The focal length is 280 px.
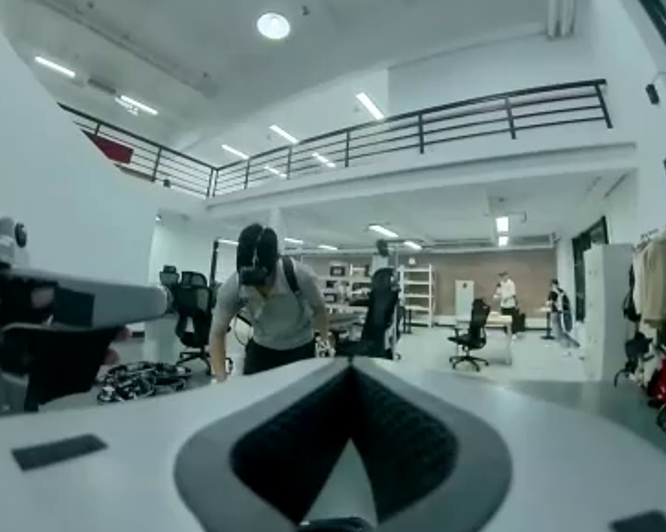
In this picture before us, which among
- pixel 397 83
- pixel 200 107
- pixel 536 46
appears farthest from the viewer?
pixel 200 107

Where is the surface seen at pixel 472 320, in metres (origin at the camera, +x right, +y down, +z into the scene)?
(2.297, 0.953, 4.307)

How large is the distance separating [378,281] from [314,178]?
284.9 cm

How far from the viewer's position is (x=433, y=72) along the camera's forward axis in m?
3.690

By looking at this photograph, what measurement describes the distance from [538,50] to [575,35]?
0.694 m

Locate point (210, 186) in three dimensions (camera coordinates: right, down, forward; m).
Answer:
(-3.164, -1.959, 6.550)

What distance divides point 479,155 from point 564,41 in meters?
2.572

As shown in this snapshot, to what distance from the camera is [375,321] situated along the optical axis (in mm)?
2224

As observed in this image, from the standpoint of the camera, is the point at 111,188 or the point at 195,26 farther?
the point at 195,26

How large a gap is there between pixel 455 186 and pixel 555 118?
5.584ft

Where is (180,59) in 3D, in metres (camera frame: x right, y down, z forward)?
(-3.809, -4.821, 5.108)

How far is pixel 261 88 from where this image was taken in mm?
5730

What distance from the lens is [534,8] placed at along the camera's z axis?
2.450 meters

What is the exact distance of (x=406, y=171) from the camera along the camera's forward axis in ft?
11.886

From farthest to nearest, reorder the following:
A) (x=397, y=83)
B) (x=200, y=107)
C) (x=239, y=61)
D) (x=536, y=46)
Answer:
(x=200, y=107)
(x=239, y=61)
(x=397, y=83)
(x=536, y=46)

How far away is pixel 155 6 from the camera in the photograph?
3621 millimetres

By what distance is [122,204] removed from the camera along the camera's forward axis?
3.612 metres

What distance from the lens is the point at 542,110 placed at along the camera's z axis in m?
2.767

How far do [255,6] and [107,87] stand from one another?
5.534 m

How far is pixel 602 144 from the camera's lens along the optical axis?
2.148 meters

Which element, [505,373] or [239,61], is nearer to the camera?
[505,373]

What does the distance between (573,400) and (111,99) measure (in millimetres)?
11722

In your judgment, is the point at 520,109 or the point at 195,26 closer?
the point at 520,109
